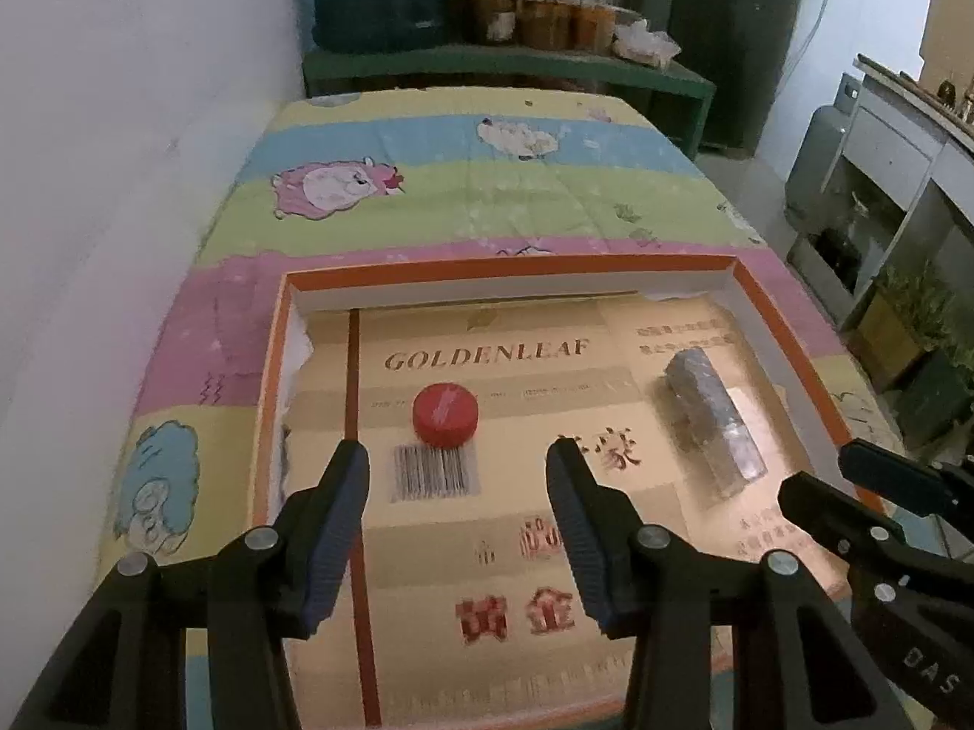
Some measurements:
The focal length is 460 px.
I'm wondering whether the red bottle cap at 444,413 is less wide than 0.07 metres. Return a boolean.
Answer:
true
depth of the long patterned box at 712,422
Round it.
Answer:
approx. 20 centimetres
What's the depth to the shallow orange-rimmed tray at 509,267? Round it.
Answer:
approx. 26 centimetres
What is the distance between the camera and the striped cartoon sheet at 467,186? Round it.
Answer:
approx. 37 centimetres
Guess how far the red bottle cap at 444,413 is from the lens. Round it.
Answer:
approx. 20 centimetres
